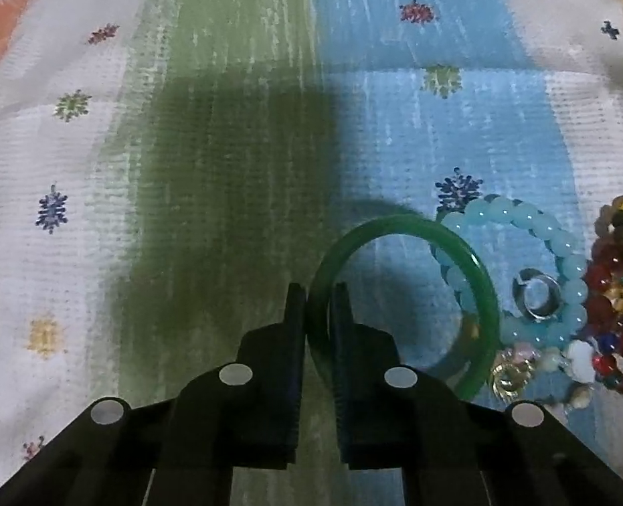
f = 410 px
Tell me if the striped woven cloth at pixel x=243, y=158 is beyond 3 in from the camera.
yes
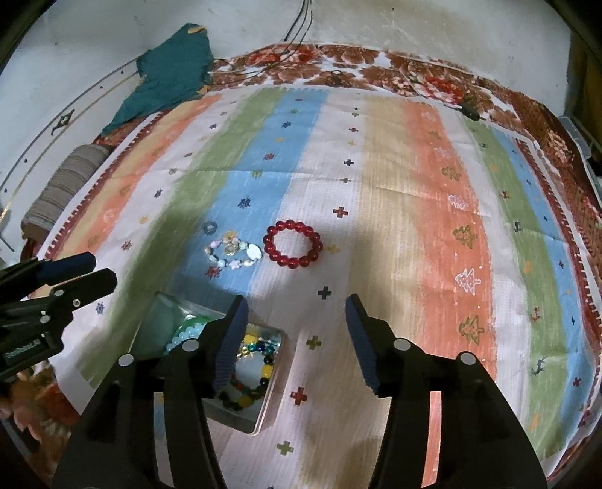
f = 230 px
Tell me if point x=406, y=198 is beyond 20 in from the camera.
no
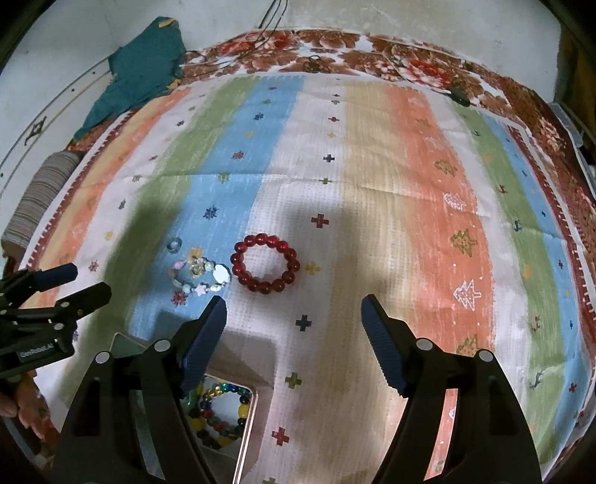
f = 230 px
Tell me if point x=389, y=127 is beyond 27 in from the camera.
no
